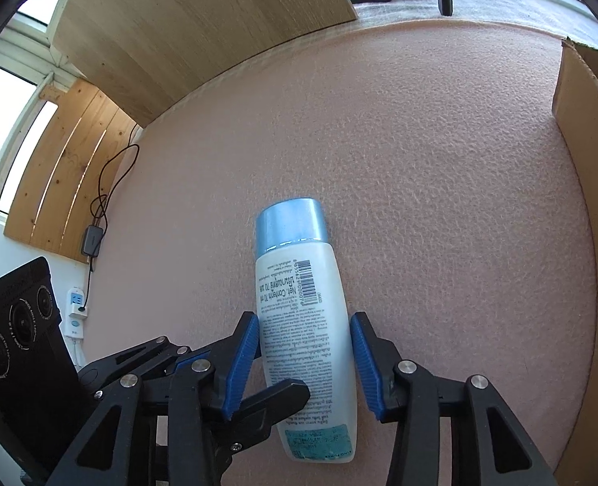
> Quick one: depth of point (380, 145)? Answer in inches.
5.9
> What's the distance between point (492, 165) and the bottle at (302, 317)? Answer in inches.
5.3
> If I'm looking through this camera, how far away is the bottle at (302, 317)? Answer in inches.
4.3
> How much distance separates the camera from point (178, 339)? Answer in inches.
7.8
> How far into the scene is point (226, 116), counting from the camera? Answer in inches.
10.5
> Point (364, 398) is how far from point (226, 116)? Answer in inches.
12.1
